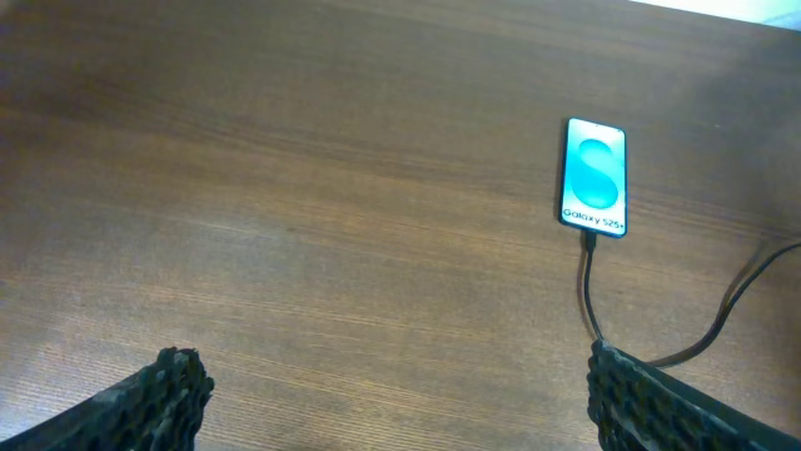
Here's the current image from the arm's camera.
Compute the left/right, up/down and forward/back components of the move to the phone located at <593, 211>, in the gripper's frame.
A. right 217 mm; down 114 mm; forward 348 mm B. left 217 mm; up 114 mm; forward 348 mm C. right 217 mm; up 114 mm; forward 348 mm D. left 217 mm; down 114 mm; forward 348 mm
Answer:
A.
